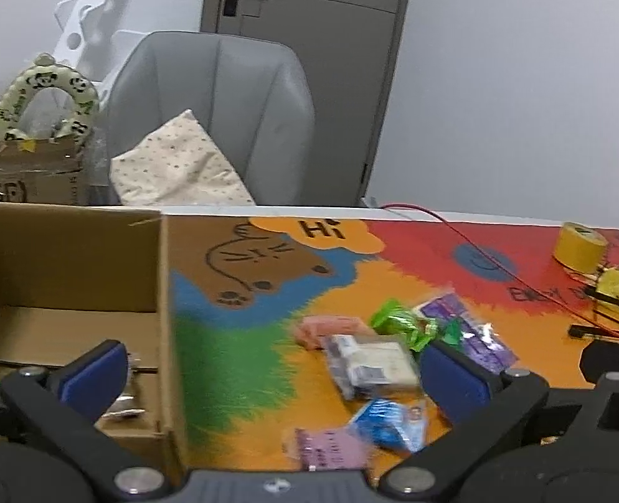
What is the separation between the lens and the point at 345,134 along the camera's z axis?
212.7 centimetres

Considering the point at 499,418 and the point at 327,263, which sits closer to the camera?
the point at 499,418

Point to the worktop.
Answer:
(497,317)

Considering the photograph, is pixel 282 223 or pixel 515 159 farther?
pixel 515 159

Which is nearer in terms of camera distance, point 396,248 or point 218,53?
point 396,248

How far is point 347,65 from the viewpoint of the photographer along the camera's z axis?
1947 mm

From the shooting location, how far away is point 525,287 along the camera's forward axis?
0.55 meters

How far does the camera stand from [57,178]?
1.53 meters

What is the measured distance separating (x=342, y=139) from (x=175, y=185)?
1.29m

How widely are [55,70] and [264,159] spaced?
855mm

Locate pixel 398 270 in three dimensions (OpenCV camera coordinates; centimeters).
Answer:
(10.4, 2.2, 53.4)

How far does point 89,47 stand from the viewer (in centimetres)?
154.0

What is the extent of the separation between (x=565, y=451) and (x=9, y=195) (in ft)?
6.12

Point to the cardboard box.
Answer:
(44, 291)

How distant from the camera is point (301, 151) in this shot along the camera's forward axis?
3.335 ft

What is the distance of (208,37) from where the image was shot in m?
1.03

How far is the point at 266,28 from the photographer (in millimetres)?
1772

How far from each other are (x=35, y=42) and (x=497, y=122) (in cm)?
176.5

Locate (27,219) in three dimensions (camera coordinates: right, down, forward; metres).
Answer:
(-0.216, -0.023, 0.310)
